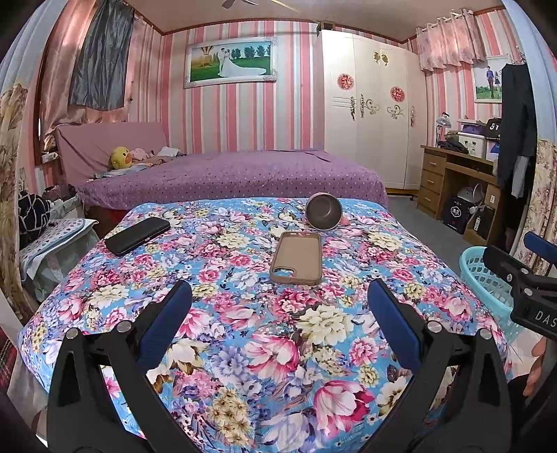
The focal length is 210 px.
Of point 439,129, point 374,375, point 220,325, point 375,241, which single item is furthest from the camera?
point 439,129

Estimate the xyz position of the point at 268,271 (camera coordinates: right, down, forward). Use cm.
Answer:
(-1.5, 7.5, 31.9)

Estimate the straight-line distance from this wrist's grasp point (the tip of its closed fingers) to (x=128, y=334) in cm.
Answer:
9.2

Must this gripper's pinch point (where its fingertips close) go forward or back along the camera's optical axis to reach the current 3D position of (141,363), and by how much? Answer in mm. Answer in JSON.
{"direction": "back", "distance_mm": 78}

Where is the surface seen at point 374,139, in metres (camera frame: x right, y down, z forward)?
(1.189, -1.023, 2.353)

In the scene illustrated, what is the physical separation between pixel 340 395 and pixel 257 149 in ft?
10.015

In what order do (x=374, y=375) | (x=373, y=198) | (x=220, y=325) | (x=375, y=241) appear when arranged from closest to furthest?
(x=374, y=375), (x=220, y=325), (x=375, y=241), (x=373, y=198)

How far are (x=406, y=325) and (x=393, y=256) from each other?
0.320 m

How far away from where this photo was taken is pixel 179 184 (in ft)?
3.550

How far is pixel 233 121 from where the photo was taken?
2.755 meters

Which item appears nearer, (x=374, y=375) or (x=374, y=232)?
(x=374, y=375)

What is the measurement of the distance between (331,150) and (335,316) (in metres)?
2.425

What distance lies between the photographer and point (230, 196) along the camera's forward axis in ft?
3.686

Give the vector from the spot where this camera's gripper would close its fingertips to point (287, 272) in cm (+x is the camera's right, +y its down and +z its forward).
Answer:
(1.3, 4.0, 18.4)

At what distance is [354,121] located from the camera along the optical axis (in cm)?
226.6

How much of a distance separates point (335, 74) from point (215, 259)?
2.595m

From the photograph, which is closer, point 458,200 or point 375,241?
point 375,241

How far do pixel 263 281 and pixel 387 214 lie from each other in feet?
1.271

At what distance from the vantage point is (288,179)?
1113 mm

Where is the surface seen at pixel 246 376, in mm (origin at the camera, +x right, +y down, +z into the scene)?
(-29, 141, 159)

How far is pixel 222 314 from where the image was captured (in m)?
0.232

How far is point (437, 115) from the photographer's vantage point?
6.781ft

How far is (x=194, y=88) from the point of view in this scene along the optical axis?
8.207 ft

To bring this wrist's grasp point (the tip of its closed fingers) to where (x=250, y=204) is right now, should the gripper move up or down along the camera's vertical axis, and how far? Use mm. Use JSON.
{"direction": "up", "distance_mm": 80}

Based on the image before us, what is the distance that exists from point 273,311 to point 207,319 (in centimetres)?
7.9

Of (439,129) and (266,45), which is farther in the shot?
(266,45)

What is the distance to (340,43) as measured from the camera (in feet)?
6.154
